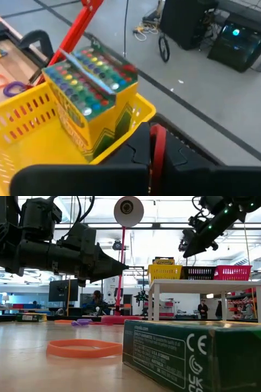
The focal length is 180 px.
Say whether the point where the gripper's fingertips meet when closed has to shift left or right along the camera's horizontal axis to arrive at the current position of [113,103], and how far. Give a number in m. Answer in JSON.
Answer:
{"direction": "left", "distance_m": 0.027}

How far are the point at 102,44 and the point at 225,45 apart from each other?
83.63 inches

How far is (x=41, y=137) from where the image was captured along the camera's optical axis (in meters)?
0.218

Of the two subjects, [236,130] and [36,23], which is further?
[36,23]

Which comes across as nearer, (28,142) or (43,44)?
(28,142)

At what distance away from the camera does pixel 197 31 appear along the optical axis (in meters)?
2.023

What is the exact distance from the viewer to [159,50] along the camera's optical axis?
6.956 feet

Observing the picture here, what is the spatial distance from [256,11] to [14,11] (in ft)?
9.569

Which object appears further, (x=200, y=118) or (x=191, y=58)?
(x=191, y=58)

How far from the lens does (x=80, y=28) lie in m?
0.321

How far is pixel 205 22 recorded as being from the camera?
1.981 meters

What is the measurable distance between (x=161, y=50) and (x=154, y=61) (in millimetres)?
167

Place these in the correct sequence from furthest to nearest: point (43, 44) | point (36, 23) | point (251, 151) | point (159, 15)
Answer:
point (159, 15) > point (36, 23) > point (251, 151) > point (43, 44)

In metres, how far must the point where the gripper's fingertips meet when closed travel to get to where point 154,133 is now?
0.020

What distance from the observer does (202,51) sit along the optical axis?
2.219 metres

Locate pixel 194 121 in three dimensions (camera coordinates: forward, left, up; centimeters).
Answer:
(147.3, -54.1, -20.0)

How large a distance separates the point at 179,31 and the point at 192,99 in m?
0.971

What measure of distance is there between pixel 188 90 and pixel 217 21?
1014 mm

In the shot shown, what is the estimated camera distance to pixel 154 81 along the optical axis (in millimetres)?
1744

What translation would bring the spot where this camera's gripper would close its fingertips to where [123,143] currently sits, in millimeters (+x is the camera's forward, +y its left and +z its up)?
(62, 20, -24)

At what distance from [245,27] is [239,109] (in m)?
0.829

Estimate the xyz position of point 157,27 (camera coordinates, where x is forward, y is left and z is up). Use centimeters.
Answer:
(246.7, -37.2, 98.9)

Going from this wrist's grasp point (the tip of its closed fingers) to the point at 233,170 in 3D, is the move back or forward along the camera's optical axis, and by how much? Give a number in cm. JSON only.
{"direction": "back", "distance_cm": 7.5}

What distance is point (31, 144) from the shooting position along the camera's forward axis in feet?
0.690

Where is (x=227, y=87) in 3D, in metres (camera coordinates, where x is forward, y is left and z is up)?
(1.799, -1.005, 0.110)

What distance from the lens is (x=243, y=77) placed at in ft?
6.347

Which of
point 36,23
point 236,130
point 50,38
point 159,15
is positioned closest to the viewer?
point 236,130
